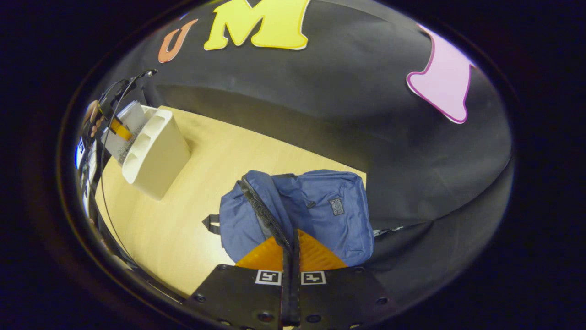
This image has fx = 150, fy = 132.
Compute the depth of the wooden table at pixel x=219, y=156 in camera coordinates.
As far as I can tell, the wooden table at pixel x=219, y=156 is 466 millimeters from the camera.
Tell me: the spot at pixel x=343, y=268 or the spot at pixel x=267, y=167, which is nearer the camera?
Between the spot at pixel x=343, y=268 and the spot at pixel x=267, y=167, the lens is nearest to the spot at pixel x=343, y=268.
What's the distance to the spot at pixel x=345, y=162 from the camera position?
The picture puts the spot at pixel x=345, y=162 at a depth of 493 millimeters.
